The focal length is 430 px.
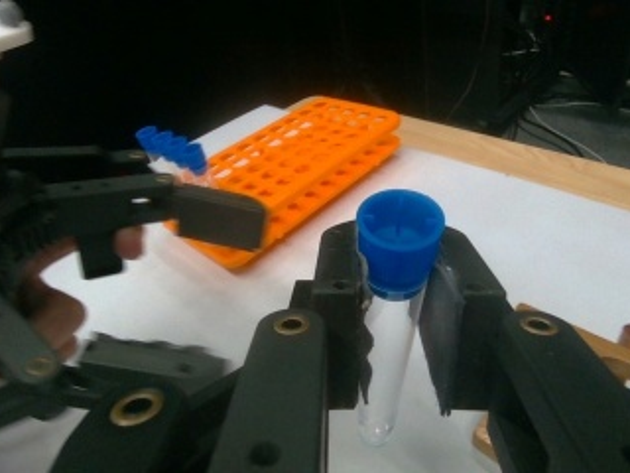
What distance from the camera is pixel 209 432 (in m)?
0.065

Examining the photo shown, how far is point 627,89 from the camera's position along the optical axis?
1.745 meters

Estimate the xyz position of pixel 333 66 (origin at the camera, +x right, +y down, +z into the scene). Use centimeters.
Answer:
(7.4, -65.0, 162.8)

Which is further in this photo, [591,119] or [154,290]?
[591,119]

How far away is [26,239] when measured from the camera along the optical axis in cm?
16.6

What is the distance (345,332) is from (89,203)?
13.7 centimetres

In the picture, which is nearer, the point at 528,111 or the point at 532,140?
the point at 532,140

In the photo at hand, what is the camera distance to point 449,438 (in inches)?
9.01

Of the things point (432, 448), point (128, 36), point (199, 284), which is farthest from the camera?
point (128, 36)

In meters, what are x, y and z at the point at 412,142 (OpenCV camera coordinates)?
(0.122, -0.117, 0.525)

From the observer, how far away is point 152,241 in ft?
1.430

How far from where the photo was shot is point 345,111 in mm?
479

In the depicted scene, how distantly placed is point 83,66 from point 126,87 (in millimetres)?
108

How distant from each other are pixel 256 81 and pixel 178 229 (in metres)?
1.332

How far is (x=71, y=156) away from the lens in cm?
19.4

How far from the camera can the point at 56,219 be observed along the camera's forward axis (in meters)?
0.170

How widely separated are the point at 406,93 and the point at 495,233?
54.08 inches
